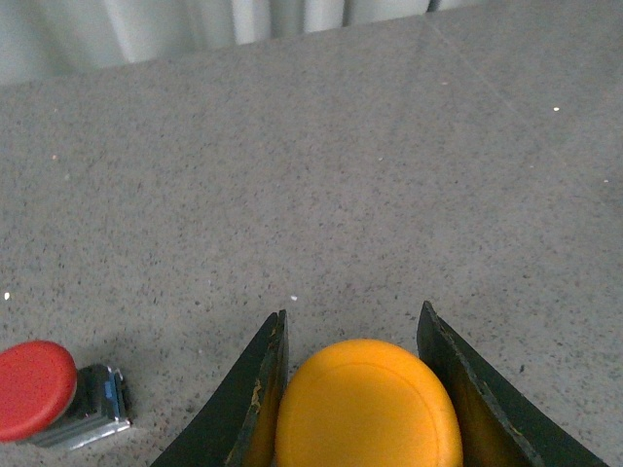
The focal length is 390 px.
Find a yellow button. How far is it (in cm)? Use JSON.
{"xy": [364, 404], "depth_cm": 7.3}
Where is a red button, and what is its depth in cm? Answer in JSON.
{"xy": [37, 369], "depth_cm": 15.2}
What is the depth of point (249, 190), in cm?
30.8
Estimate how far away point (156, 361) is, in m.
0.228
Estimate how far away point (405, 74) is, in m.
0.409
